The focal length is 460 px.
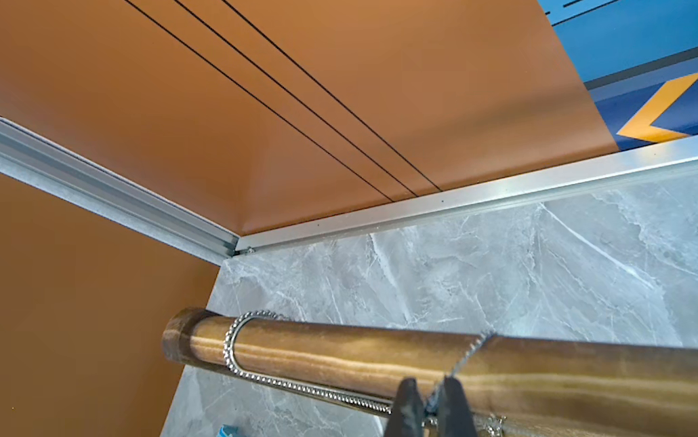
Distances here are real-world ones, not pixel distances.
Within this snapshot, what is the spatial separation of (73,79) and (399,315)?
39.1 centimetres

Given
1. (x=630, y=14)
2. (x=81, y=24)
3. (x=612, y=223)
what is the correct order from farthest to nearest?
(x=81, y=24)
(x=612, y=223)
(x=630, y=14)

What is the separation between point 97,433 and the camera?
0.677 meters

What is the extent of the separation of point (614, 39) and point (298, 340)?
0.279 m

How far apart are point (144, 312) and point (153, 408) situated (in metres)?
0.119

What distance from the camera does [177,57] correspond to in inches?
16.72

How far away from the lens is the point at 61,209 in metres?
0.668

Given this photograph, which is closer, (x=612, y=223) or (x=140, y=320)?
(x=612, y=223)

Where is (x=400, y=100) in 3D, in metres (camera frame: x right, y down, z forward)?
(0.047, -0.100, 0.401)

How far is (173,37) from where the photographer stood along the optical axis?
0.401m

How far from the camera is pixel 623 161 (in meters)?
0.368

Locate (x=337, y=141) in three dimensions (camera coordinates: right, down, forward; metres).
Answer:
(-0.010, -0.078, 0.486)

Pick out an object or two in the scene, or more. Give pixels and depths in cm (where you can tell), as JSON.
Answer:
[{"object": "necklace", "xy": [469, 356]}, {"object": "stand", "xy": [673, 386], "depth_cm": 8.3}]

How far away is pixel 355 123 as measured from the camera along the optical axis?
0.449 metres

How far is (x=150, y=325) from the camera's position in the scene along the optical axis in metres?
0.729

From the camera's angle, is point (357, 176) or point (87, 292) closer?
point (357, 176)

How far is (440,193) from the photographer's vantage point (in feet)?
1.683

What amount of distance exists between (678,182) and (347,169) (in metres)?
0.337
